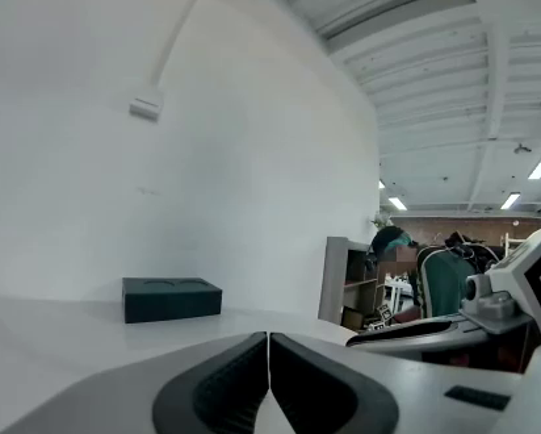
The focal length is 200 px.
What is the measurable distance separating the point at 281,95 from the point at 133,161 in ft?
2.409

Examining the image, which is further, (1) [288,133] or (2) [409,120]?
(2) [409,120]

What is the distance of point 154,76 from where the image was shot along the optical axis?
0.503m

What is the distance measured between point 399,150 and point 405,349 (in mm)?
3669

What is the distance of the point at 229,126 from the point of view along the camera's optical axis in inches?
27.16

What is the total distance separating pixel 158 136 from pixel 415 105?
2.692 meters

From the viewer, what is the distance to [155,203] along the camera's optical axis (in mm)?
513

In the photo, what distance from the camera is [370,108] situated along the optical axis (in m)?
1.861

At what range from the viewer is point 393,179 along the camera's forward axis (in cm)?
396.3

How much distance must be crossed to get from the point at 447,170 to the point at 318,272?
393.1cm

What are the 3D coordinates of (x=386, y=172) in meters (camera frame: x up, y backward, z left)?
(0.936, -3.715, -2.364)

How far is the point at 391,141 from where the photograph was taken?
270.1cm

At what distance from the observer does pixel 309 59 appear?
109.2 cm

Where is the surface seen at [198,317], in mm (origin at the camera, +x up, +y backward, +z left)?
(-245, -433, 177)

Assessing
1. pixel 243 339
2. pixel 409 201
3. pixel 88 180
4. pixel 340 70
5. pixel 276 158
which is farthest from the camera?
pixel 409 201

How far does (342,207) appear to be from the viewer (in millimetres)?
1256

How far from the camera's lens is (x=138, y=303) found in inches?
13.62

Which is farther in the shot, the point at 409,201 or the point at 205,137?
the point at 409,201

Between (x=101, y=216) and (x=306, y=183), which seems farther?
(x=306, y=183)

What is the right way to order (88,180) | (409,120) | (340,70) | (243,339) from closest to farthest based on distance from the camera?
1. (243,339)
2. (88,180)
3. (340,70)
4. (409,120)

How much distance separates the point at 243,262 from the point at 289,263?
25.9cm

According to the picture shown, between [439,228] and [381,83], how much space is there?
4507 millimetres

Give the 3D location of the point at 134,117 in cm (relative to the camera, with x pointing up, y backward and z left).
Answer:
(28.8, -47.2, 38.0)
